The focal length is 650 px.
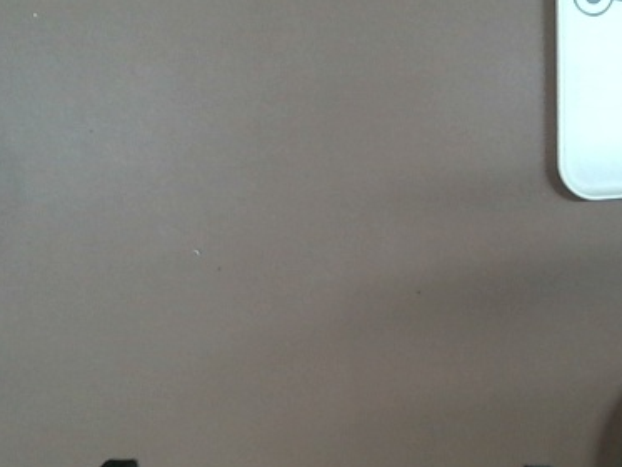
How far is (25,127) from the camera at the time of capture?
0.528 m

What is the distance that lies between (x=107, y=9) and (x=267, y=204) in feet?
0.633

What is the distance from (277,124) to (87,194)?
0.162 m

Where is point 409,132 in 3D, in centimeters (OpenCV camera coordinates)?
(8.3, -8.4, 53.8)

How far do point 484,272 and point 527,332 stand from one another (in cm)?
7.0

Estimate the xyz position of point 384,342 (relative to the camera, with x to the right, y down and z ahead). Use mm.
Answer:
(65, 96, 559)

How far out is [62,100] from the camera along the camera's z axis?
52.6cm

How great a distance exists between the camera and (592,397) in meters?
0.573

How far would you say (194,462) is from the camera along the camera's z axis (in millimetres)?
566

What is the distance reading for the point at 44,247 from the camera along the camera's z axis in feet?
1.771

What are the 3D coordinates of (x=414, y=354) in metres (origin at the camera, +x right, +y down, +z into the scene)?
(0.092, 0.107, 0.561)

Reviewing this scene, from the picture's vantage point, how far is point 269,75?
52.9 centimetres

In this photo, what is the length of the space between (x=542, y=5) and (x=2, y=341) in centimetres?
52.4

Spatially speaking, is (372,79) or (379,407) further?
(379,407)

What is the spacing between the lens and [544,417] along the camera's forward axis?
57.4 cm

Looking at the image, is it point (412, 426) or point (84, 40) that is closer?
point (84, 40)

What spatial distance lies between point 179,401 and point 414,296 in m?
0.221

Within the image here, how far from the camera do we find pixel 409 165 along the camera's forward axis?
1.777 feet

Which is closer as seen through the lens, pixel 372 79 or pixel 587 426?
pixel 372 79

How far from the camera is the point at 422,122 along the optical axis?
53.8cm

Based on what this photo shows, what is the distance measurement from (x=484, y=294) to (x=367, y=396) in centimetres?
13.7
